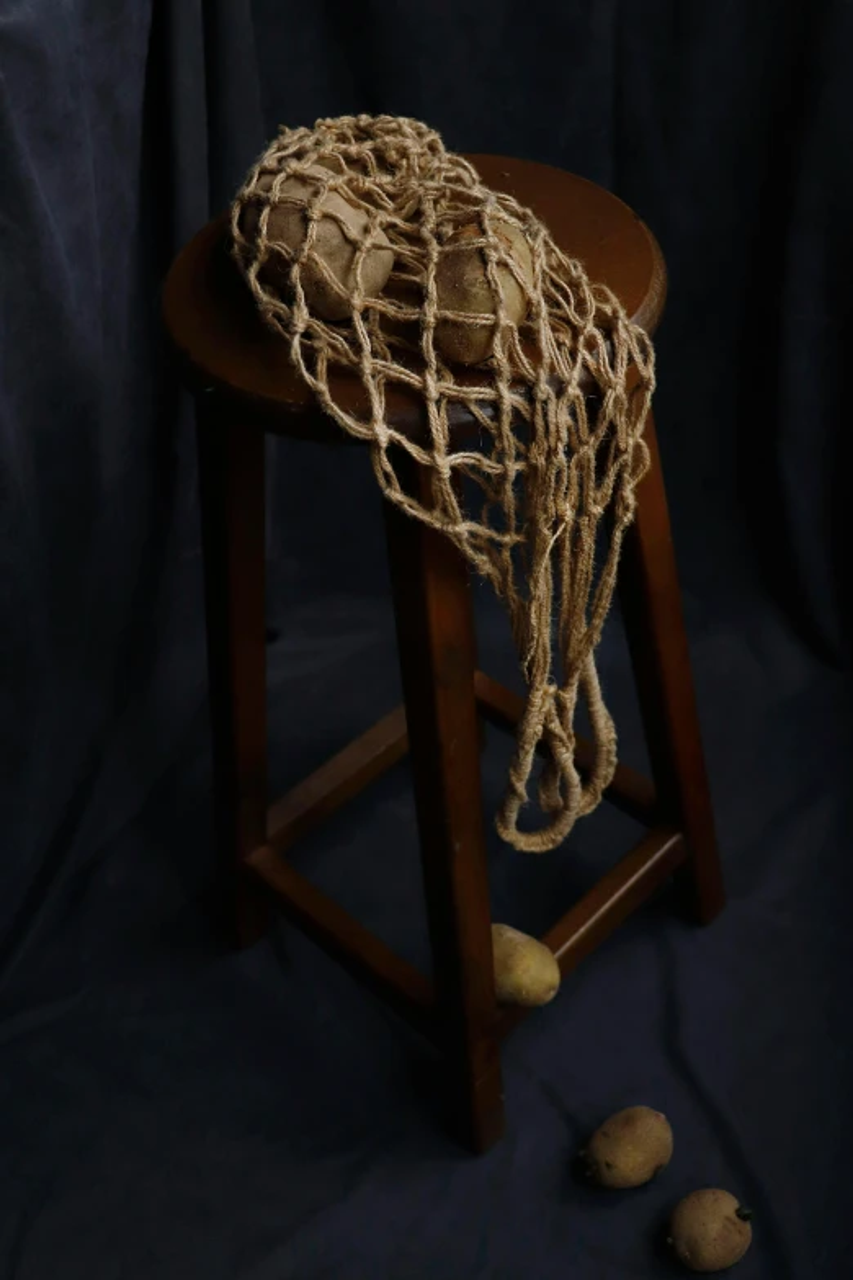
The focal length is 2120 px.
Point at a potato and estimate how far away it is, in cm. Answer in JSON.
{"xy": [324, 246], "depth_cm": 113.3}
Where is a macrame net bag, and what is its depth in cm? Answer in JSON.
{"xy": [512, 398], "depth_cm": 112.2}
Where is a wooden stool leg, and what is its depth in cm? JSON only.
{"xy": [450, 805], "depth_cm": 124.5}
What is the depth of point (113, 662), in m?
1.64
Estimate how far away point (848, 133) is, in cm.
151.7
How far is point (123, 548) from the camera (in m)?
1.61
